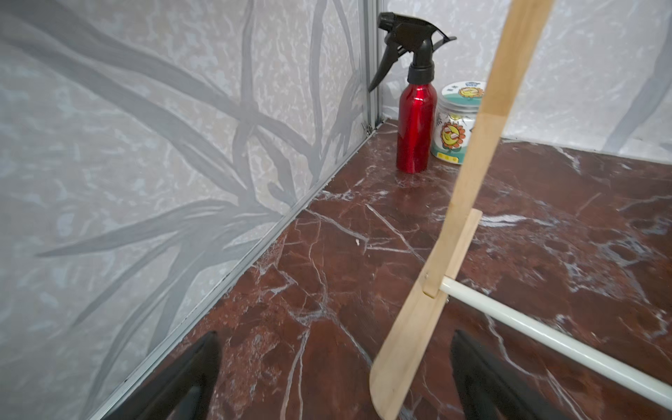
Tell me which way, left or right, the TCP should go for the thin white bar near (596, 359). right
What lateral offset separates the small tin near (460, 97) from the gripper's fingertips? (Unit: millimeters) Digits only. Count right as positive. 171
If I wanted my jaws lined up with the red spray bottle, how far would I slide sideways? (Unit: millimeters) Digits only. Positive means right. 82
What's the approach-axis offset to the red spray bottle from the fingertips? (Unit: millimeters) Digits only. 247
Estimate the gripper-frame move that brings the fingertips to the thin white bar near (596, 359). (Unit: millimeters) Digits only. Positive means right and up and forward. [182, -73, 39]
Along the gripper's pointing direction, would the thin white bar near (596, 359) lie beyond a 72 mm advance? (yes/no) no
